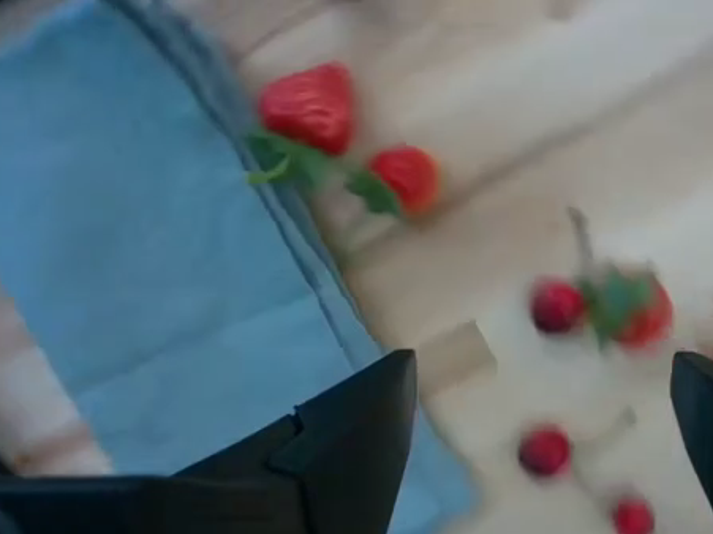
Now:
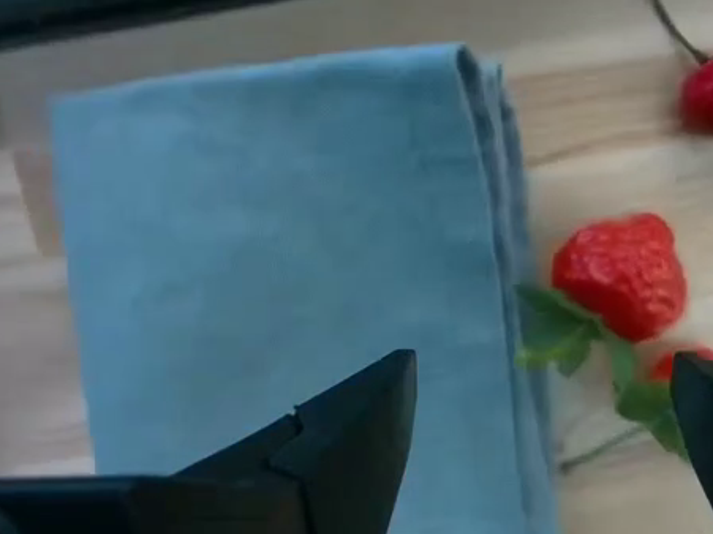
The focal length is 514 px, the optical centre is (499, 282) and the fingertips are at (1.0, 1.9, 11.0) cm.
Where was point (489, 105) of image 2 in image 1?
[155, 21]
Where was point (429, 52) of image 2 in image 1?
out of view
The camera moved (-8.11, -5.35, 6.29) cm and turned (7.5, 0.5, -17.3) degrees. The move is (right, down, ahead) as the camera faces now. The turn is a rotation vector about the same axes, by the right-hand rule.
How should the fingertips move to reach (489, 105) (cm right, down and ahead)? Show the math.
In image 1: (155, 21)
Lens distortion: small
Without the rotation = (155, 21) rotated by (-7.5, -0.5, 17.3) degrees = (249, 15)
Shift in x = 249 − 489 = -240 px
Pixels from centre = 249 − 499 = -250 px
Depth = (focal length × move right − pixels from centre × move ahead) / shift = (514 × (-8.11) − (-250) × 6.29) / (-240) = (-4168.54 − (-1572.5)) / (-240) = -2596.04 / (-240) = 10.8 cm
Right of the camera = (x − centre x) × depth / focal length = (489 − 499) × 10.8 / 514 = -0.2 cm
Down from the camera = (y − centre y) × depth / focal length = (105 − 282) × 10.8 / 514 = -3.7 cm
From the fingertips = (right, down, depth) − fingertips = (-0.2, -3.7, 10.8) − (1.0, 1.9, 11.0) = (-1.2, -5.6, -0.2) cm
Would the fingertips close on that exact spot? no
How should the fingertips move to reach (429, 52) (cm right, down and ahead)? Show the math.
In image 1: out of view, so can't triangulate
Depth by eye ≈ 9.5 cm
Right of the camera = (x − centre x) × depth / focal length = (429 − 499) × 9.5 / 514 = -1.3 cm
Down from the camera = (y − centre y) × depth / focal length = (52 − 282) × 9.5 / 514 = -4.3 cm
From the fingertips = (right, down, depth) − fingertips = (-1.3, -4.3, 9.5) − (1.0, 1.9, 11.0) = (-2.3, -6.2, -1.5) cm
Would the fingertips close on that exact spot? no
